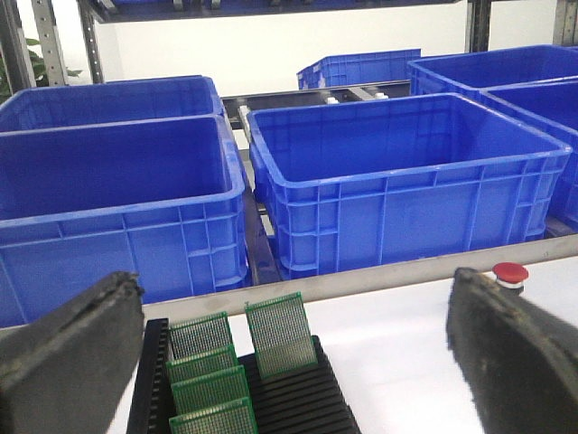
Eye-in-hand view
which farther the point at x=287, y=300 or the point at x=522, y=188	the point at x=522, y=188
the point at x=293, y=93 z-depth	58 in
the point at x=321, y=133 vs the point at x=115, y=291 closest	the point at x=115, y=291
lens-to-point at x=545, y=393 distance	3 in
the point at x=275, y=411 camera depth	16 in
